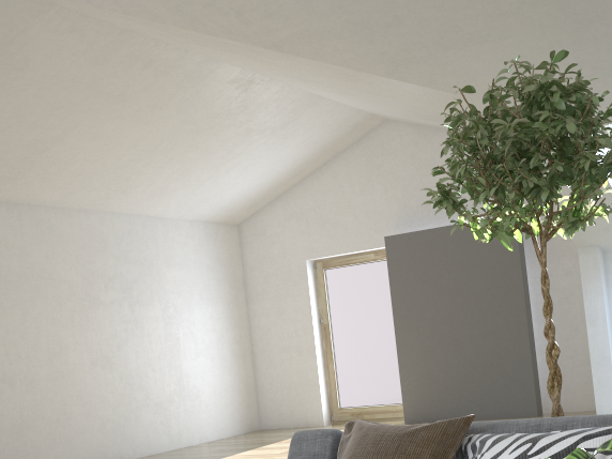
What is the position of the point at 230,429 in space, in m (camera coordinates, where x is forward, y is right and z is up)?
(11.93, -0.96, -2.55)

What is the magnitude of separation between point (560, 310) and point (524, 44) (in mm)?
4614

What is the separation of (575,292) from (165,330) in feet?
15.4

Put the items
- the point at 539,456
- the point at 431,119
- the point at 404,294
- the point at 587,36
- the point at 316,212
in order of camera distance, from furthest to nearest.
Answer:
the point at 316,212, the point at 404,294, the point at 431,119, the point at 587,36, the point at 539,456

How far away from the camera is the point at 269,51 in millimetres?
7188

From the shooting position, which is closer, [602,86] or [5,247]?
[602,86]

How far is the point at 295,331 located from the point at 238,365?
882mm

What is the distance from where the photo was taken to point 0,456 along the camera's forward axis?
8735mm

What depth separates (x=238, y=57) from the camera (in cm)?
811

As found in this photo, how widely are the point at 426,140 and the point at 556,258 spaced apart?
2124 millimetres

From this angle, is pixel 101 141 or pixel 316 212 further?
pixel 316 212

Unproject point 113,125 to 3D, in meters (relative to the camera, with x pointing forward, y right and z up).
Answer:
(8.99, -1.80, 0.96)

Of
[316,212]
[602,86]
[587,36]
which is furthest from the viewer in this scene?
[316,212]

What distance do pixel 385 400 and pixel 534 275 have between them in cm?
250

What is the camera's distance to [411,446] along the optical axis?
10.5 ft

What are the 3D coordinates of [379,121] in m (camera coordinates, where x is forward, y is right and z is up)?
(11.76, 0.88, 1.29)

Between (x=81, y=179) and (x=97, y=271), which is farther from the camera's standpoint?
(x=97, y=271)

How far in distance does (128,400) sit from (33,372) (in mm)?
1422

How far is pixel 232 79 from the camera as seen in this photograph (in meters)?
9.22

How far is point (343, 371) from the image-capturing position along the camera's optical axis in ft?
39.9

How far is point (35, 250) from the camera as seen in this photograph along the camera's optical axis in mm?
9606

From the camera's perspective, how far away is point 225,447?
34.5ft

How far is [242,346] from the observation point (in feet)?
40.9
